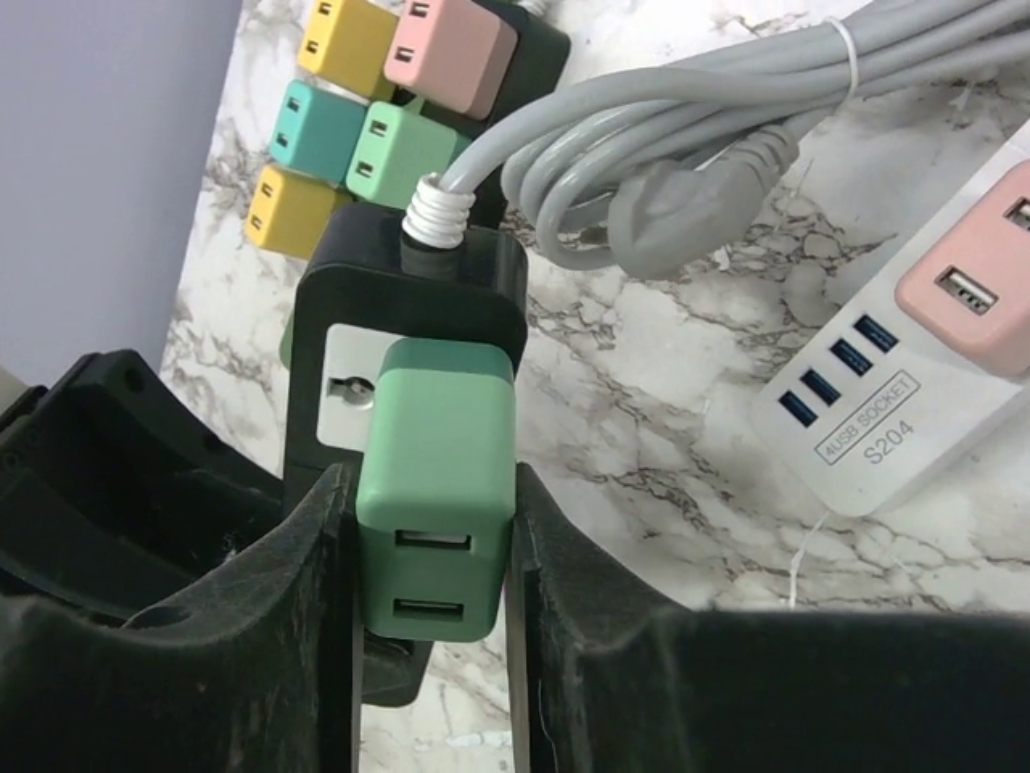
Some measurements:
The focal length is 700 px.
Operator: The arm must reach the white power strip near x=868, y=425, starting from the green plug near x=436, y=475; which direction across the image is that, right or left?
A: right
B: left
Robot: A
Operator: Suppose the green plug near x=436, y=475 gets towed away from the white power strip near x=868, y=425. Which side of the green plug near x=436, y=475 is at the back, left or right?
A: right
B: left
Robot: A
